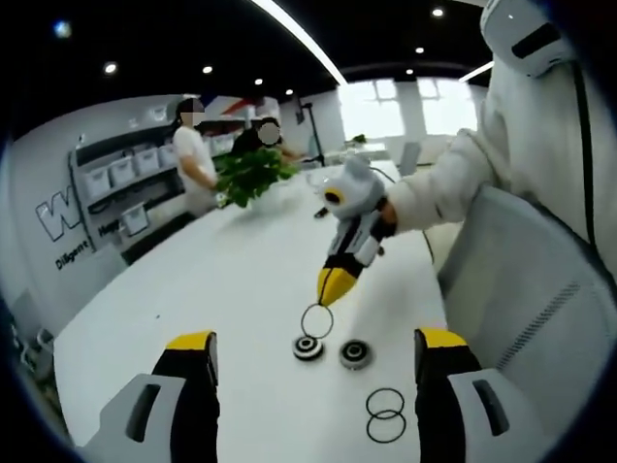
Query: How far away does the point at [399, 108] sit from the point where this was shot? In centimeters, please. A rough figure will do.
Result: 393 centimeters
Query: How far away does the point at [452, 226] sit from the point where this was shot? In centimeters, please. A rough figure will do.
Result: 191 centimeters
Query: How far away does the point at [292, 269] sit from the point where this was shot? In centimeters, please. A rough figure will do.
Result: 47 centimeters
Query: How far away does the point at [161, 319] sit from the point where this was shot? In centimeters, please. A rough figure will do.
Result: 36 centimeters
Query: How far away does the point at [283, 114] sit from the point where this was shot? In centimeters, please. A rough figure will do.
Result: 478 centimeters
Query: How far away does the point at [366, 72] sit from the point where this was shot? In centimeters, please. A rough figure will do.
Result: 375 centimeters
